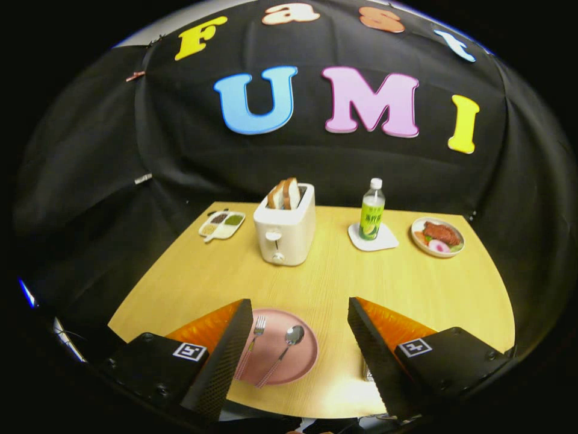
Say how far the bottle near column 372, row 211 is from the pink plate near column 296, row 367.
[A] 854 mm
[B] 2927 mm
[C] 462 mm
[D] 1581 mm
C

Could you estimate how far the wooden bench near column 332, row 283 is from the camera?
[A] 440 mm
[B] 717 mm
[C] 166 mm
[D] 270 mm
A

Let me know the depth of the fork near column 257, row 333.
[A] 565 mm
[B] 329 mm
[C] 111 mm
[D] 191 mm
B

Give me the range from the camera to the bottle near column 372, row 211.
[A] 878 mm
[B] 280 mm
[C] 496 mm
C

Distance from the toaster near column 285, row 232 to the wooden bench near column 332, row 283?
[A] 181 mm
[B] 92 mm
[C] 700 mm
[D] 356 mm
A

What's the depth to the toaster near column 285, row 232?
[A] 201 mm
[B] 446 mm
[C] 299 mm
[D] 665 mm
B

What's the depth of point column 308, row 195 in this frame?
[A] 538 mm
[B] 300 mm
A

